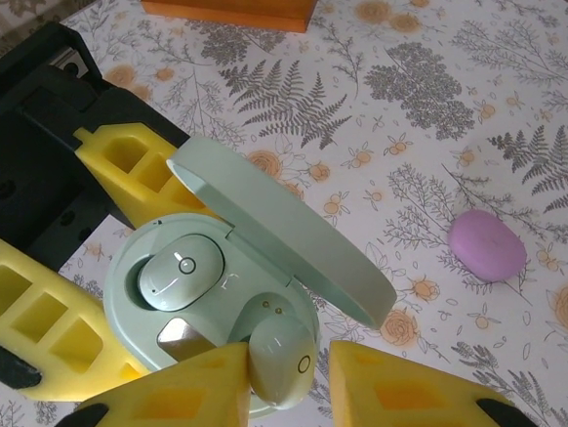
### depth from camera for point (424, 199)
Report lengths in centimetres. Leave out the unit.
34.0

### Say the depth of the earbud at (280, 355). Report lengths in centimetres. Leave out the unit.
8.2

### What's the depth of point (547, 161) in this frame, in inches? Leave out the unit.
13.4

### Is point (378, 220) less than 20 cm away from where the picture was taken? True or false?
false

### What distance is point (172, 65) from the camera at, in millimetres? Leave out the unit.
442

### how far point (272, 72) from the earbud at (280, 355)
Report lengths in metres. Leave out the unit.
0.385

